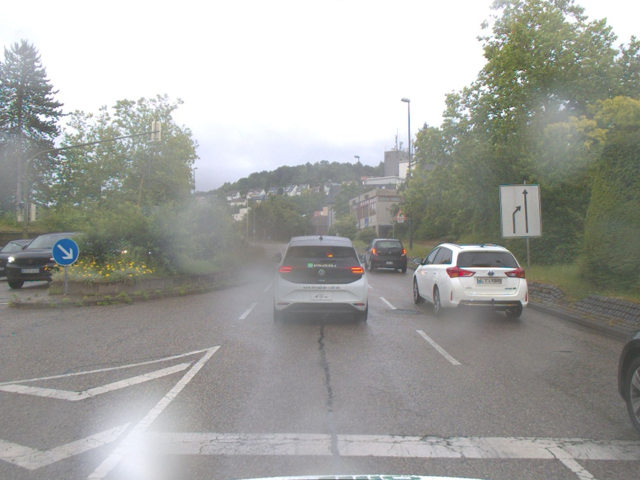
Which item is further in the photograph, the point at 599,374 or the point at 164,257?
the point at 164,257

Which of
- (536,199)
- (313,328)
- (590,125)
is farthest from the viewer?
(590,125)

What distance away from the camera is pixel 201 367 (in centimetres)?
763

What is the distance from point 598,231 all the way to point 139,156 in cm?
5733

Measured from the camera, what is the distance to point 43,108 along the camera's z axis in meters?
60.2

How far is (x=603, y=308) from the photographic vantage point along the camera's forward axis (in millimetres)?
12540

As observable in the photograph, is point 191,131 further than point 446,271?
Yes

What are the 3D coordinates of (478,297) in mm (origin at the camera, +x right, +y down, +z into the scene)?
(2954, 1030, 11975)

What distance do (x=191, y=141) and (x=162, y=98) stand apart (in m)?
5.09

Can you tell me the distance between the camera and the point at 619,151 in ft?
49.2

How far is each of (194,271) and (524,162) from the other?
13.0 metres

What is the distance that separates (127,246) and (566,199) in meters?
14.0

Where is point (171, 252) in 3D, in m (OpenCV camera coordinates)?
(-3.94, 0.31, 17.20)

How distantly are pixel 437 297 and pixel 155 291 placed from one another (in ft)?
23.2

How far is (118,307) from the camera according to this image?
46.0 ft

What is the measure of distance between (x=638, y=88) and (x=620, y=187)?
80.7 ft

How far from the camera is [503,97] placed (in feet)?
107

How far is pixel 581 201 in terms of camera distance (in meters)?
21.1

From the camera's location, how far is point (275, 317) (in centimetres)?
1126

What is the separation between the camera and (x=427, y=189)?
40.3 m

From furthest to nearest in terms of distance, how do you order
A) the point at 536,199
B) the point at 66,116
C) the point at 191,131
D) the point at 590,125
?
the point at 191,131
the point at 66,116
the point at 590,125
the point at 536,199

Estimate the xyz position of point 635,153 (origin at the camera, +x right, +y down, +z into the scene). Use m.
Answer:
(7.08, -1.85, 14.30)
